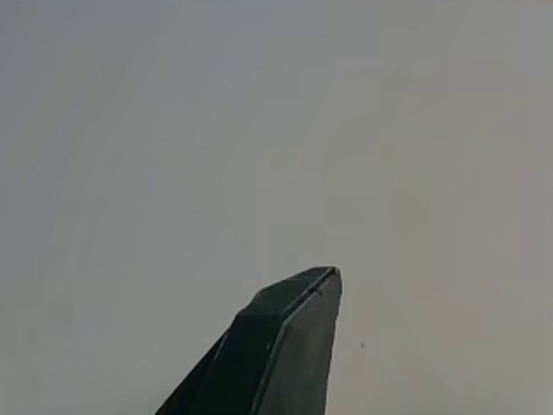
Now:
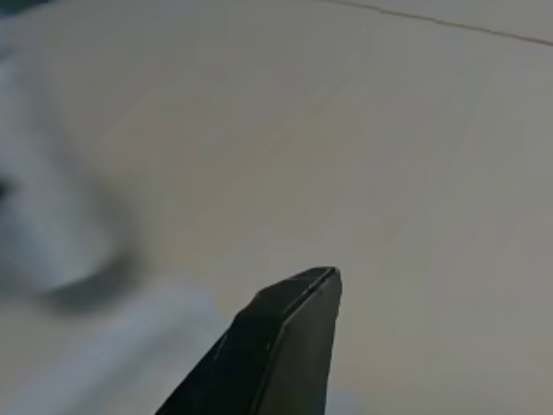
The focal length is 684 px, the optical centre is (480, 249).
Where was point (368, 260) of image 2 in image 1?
[14, 199]
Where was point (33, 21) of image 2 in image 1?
out of view
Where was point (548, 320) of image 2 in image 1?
[240, 225]
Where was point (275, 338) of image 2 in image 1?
on the gripper
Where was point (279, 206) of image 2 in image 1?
out of view
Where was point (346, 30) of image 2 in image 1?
out of view
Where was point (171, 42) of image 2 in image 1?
out of view
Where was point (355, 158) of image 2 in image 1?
out of view
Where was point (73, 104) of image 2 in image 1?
out of view
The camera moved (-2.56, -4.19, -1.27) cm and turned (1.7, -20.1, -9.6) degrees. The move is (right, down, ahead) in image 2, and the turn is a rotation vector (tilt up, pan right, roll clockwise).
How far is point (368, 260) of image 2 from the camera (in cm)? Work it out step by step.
Match in image 1: (14, 199)
Lens distortion: too large to triangulate
Depth by eye ≈ 35.7 cm
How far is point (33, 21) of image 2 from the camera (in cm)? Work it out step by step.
Match in image 1: out of view, so can't triangulate
Depth by eye ≈ 70.0 cm
